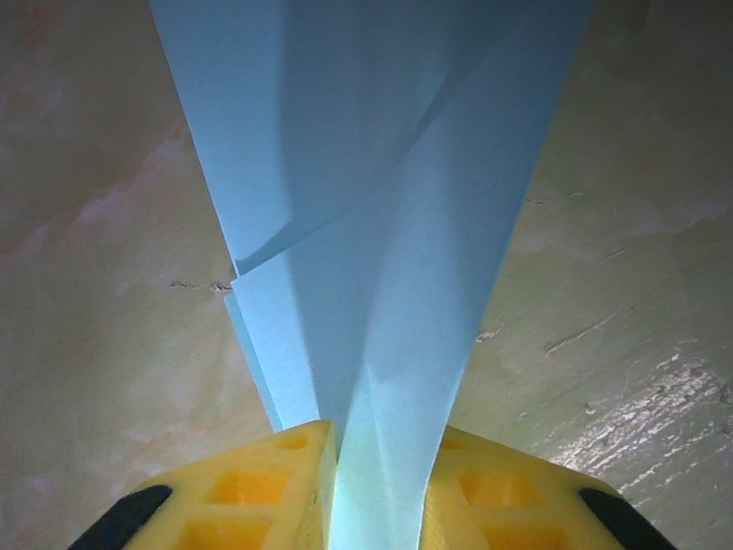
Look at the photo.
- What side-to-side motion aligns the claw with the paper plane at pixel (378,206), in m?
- Right by 0.001m
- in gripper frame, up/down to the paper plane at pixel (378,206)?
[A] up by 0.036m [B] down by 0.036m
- [A]
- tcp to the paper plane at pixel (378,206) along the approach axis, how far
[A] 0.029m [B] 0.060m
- [A]
